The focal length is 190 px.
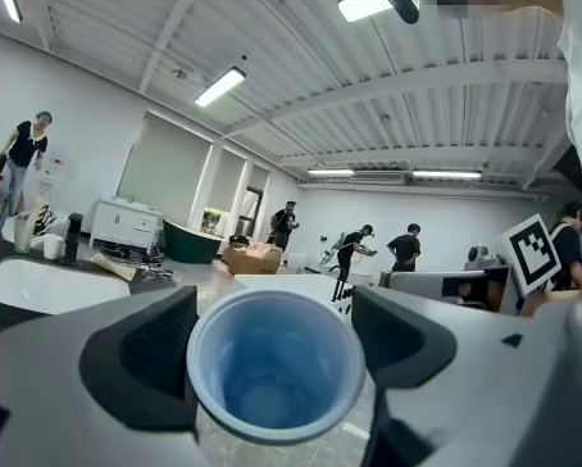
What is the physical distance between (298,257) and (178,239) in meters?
3.082

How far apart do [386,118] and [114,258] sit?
4413 mm

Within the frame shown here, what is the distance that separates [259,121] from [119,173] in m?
2.704

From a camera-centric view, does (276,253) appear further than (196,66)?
Yes

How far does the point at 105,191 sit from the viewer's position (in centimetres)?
243.0

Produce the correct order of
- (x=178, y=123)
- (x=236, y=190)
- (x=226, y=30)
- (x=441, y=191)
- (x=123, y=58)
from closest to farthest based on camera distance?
(x=226, y=30) < (x=123, y=58) < (x=178, y=123) < (x=441, y=191) < (x=236, y=190)

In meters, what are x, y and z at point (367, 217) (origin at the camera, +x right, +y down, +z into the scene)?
(1.926, -0.367, 4.730)

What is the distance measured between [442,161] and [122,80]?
5929 mm

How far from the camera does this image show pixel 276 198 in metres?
5.366

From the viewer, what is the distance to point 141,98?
236.3 cm

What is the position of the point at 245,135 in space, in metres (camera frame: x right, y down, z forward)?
(-1.032, -2.226, 3.935)

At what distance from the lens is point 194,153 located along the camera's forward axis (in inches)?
139.68

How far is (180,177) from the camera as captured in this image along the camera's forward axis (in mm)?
3470

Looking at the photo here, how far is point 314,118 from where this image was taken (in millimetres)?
2775

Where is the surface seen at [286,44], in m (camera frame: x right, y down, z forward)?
(-0.010, -1.909, 1.394)

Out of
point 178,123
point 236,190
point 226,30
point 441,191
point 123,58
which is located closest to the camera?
point 226,30

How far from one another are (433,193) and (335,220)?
251.0cm

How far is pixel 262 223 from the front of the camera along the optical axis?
17.127 ft

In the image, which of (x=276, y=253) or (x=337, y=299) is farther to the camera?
(x=276, y=253)

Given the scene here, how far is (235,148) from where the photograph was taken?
419.3 cm

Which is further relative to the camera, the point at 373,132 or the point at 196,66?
the point at 373,132

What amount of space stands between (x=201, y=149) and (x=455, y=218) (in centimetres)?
572.9

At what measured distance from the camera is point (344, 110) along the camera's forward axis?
2.410m
